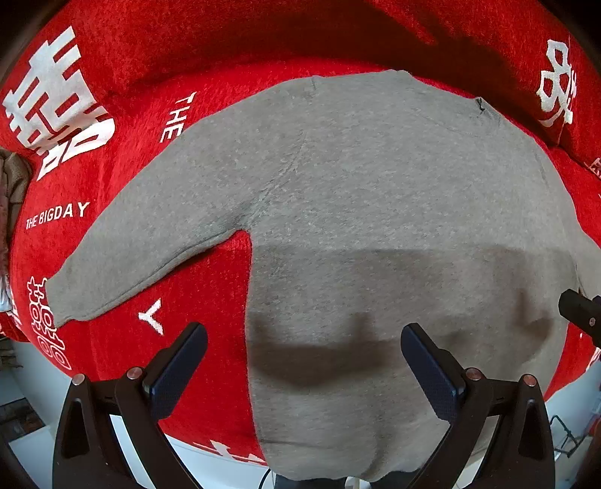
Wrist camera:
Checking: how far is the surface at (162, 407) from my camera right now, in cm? 5.9
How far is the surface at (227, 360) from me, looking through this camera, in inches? 7.1
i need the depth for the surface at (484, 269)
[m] 0.165
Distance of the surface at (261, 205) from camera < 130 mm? No
